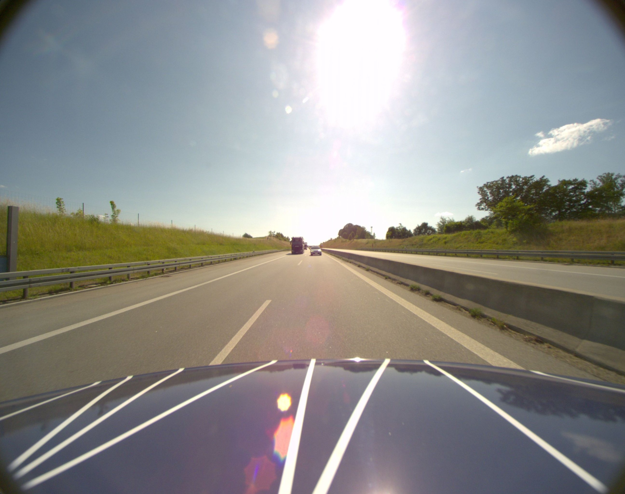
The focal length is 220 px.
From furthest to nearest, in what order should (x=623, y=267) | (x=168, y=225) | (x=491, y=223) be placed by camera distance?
(x=491, y=223)
(x=168, y=225)
(x=623, y=267)

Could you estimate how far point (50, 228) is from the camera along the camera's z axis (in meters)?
12.6

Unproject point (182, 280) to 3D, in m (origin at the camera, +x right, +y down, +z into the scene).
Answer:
(-7.16, 1.71, 11.98)

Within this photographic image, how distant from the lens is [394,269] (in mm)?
9845

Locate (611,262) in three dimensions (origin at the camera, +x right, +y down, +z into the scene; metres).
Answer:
(17.61, 0.76, 12.97)

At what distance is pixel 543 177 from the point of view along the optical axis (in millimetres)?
67181

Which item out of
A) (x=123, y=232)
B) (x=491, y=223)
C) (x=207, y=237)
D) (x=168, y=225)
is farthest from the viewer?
(x=491, y=223)

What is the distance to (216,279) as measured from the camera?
11964mm

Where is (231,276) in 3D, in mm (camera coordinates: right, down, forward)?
(-5013, 1611, 13331)

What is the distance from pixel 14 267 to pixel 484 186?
316 ft

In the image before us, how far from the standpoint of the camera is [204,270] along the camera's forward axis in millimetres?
17302

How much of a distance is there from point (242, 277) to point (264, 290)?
15.0 ft

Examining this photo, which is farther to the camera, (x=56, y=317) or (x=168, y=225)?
(x=168, y=225)

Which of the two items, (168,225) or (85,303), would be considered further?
(168,225)

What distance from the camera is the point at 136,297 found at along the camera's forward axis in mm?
8116

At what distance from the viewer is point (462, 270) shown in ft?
47.1

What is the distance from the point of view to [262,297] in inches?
293

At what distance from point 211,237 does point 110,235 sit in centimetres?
1700

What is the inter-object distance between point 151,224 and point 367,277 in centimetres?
2302

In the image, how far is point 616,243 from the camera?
15.4m

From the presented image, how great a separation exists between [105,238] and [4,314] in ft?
35.0

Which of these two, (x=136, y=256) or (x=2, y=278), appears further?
(x=136, y=256)

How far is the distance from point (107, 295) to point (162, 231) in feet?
53.1
